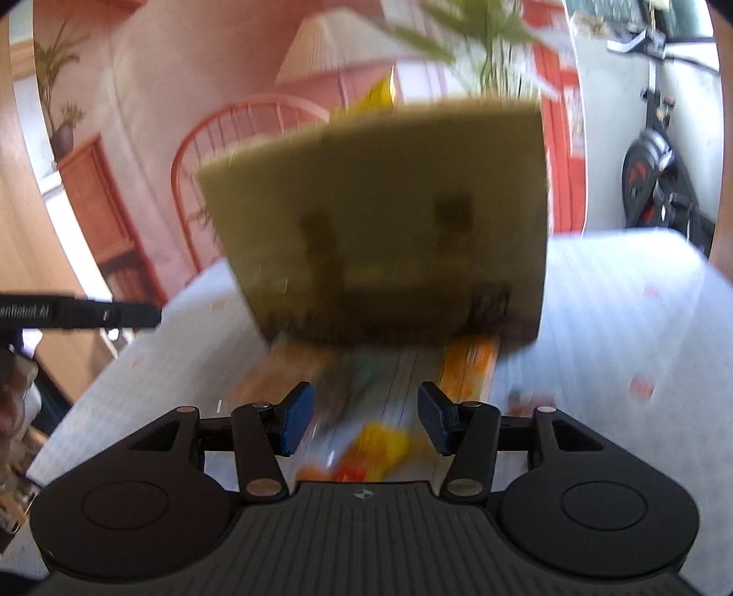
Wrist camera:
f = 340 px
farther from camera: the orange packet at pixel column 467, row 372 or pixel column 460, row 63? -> Pixel column 460, row 63
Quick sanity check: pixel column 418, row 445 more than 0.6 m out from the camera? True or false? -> False
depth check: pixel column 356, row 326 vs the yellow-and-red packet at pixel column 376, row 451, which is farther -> Pixel column 356, row 326
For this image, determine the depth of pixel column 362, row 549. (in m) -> About 0.042 m
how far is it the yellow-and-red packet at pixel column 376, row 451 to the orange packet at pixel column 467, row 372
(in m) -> About 0.093 m
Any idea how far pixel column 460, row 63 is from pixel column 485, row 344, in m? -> About 0.532 m
